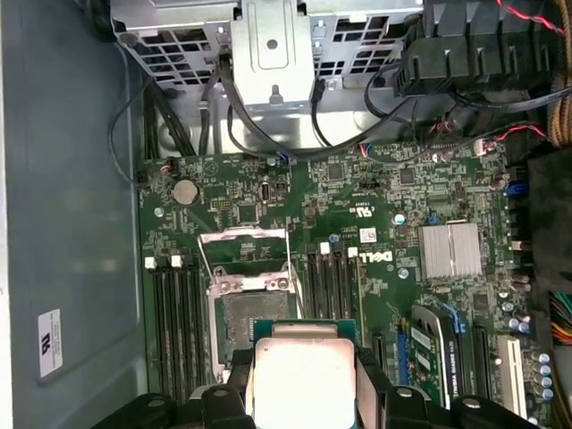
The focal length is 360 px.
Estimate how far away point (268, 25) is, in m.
0.213
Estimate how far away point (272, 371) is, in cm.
14.4
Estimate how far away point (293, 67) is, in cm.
21.1
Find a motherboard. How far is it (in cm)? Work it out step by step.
Position in the image: (404, 249)
Edges: (144, 296), (528, 284)
Size in the image = √((528 - 144)² + (296 - 284)²) = 384 px
True size ≈ 30.5 cm
Depth = focal length × true size / size in the image = 360 × 30.5 / 384 = 28.6 cm
